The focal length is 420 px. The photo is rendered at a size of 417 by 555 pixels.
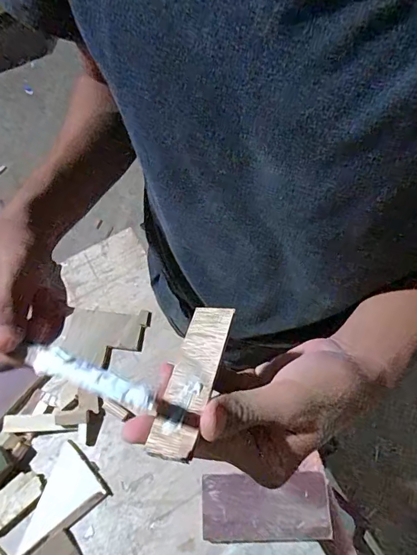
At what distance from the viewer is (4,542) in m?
0.649

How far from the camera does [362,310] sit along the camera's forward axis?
1.043 ft

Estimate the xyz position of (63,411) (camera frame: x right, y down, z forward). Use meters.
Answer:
(-0.250, 0.232, 0.718)

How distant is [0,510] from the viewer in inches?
26.22

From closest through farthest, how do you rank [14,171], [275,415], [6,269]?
[275,415] < [6,269] < [14,171]

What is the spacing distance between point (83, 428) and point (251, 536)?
1.032ft

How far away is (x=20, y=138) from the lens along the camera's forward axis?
6.578 feet

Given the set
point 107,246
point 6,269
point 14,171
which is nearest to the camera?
point 6,269

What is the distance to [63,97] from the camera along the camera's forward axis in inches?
85.60

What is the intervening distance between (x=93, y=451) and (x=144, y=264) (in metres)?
0.363

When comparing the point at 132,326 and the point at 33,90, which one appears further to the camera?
the point at 33,90

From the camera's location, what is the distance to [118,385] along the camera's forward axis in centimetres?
19.6

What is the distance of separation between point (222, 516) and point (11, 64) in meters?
2.286

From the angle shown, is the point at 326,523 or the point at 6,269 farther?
the point at 326,523

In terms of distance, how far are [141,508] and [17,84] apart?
6.871ft

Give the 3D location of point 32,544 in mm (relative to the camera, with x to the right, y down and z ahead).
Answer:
(-271, 412, 641)

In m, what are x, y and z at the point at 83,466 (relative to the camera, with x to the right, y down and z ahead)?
(-0.207, 0.313, 0.690)

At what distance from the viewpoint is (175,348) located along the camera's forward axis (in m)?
0.755

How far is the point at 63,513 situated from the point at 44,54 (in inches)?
88.47

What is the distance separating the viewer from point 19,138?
200.4cm

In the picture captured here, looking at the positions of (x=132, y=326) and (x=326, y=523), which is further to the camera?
(x=132, y=326)

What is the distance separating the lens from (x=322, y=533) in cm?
62.8

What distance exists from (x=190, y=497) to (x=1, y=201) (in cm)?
153.8
